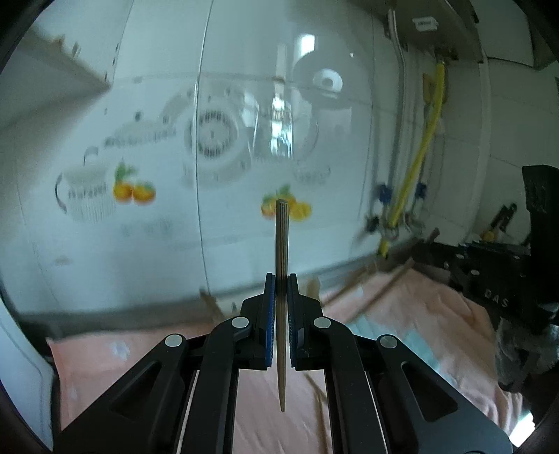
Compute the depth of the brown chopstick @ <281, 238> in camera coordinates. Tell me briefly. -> I'd say 0.111 metres.
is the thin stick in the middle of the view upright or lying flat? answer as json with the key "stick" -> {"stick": "upright"}
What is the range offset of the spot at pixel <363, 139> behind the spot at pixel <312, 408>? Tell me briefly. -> Just about 0.119 metres.
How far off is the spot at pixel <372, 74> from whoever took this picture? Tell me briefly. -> About 0.335 metres from the camera.
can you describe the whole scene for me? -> a black gripper at the bottom points a thin stick upward in front of a pale pinkish surface, with another black robot gripper coming in from the right. behind them is a white tiled wall with fruit pictures on it and some pipes on the right.
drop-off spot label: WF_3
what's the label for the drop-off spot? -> WF_3
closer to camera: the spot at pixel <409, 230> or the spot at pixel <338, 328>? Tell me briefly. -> The spot at pixel <338, 328> sits closer.
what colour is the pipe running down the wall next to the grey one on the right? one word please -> yellow
